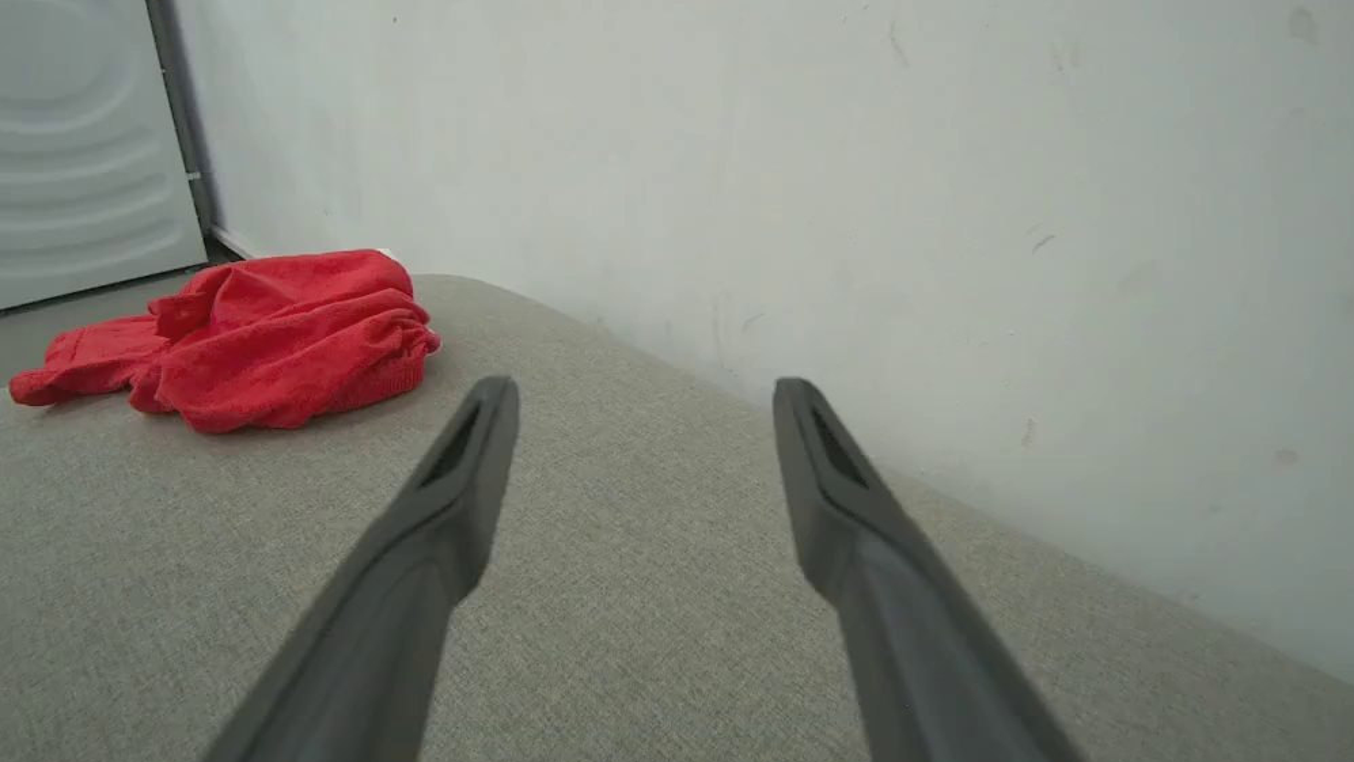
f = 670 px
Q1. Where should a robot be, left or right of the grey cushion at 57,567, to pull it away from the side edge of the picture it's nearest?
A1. right

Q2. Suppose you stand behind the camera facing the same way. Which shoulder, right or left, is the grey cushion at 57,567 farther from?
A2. right

